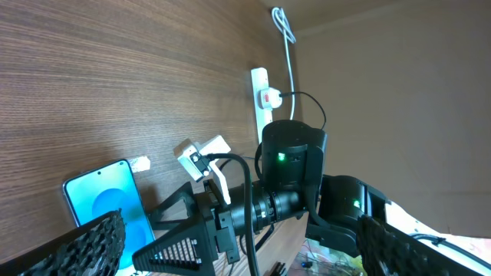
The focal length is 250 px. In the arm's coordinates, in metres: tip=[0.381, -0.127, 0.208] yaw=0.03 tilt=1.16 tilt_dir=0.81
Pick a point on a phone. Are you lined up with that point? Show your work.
Phone: at (101, 192)
Going straight down, the gripper lands at: (17, 209)
Gap right in the picture ≈ 0.065 m
Gap up in the picture ≈ 0.016 m
Picture right, in the arm's axes = (cos(yaw), sin(yaw)) = (cos(0.03), sin(0.03)) = (1.000, 0.030)
Picture up, in the arm's axes = (-sin(yaw), cos(yaw)) = (-0.030, 1.000)
Move = gap right × picture right + gap up × picture up = 0.065 × (1.000, 0.030) + 0.016 × (-0.030, 1.000) = (0.065, 0.018) m
Goal = tip + move = (0.381, -0.127) + (0.065, 0.018) = (0.446, -0.109) m
Length of the move = √(0.065² + 0.018²) = 0.067 m
Lined up (within 0.02 m)? 0.067 ≥ 0.02, so no
